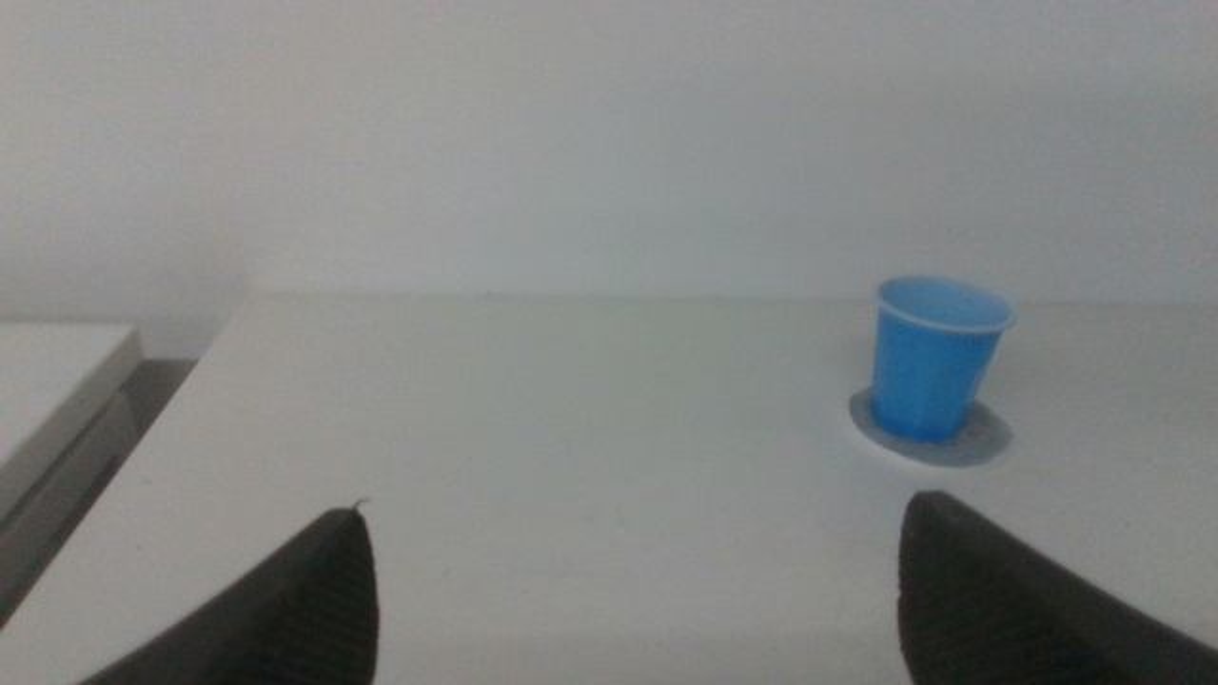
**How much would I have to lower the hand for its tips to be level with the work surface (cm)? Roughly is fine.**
around 18 cm

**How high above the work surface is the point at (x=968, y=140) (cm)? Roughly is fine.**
around 12 cm

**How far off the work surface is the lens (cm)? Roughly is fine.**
around 26 cm

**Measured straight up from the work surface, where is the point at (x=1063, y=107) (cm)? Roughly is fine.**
around 15 cm

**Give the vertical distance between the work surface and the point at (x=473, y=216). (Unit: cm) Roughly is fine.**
around 6 cm

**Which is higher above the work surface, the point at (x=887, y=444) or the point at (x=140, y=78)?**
the point at (x=140, y=78)

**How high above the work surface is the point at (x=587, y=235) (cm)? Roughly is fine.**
around 5 cm

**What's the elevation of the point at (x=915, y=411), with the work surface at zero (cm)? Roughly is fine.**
around 2 cm

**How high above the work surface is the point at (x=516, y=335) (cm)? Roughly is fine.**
around 0 cm

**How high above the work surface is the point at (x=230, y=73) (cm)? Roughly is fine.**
around 16 cm

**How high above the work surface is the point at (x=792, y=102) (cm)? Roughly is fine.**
around 15 cm

